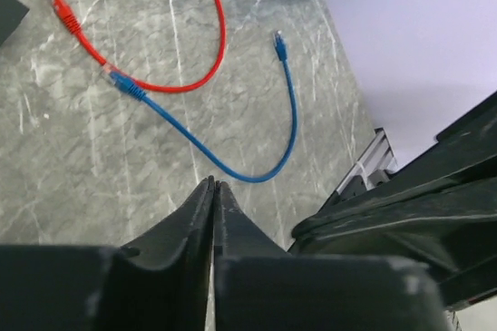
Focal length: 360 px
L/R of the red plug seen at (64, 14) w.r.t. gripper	left
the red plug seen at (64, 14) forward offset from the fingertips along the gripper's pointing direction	0.18 m
